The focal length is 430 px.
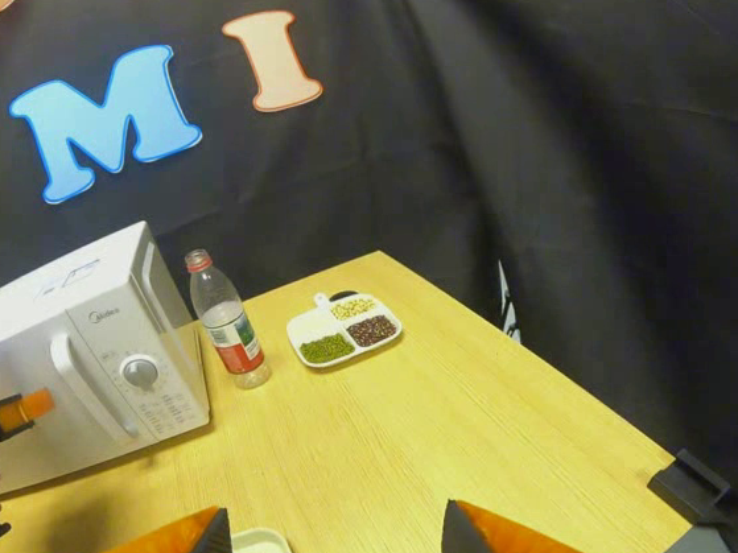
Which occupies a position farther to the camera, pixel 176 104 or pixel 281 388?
pixel 176 104

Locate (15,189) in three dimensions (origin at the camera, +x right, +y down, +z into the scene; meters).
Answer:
(-0.653, -0.225, 0.576)

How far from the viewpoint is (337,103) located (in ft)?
2.660

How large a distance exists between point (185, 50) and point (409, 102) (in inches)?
19.08

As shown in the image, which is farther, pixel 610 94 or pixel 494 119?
pixel 494 119

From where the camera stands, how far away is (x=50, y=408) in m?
0.366

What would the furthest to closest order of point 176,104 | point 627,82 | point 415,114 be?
point 415,114 > point 176,104 > point 627,82

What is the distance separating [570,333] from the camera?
2.513 feet

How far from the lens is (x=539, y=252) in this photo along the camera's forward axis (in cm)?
76.4

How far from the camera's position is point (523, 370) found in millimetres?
484

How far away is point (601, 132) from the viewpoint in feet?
2.022

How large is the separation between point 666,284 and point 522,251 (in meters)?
0.294

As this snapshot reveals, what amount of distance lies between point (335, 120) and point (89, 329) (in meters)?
0.655

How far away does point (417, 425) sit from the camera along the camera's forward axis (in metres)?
0.437

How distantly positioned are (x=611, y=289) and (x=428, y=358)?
0.401 metres

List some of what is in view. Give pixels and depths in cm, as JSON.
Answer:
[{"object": "handle", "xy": [74, 379], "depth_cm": 35.2}, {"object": "bottle", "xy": [227, 320], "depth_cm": 51.2}, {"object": "dial", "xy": [140, 371], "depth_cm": 40.6}]

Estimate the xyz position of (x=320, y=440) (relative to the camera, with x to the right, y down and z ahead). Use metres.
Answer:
(-0.054, 0.210, 0.442)

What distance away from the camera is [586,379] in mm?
768
